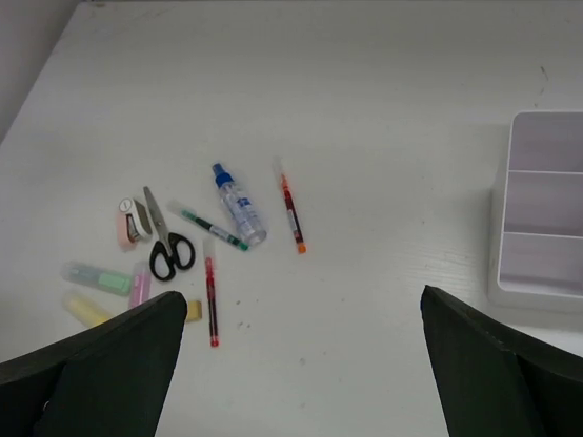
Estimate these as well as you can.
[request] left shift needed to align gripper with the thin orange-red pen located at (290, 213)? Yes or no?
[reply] yes
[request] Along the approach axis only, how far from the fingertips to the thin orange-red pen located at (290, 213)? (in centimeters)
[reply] Approximately 28.7 cm.
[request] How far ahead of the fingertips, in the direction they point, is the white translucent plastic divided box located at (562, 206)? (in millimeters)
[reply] 199 mm in the pointing direction.
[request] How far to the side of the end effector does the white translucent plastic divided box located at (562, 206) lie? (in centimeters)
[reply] Approximately 24.0 cm to the right.
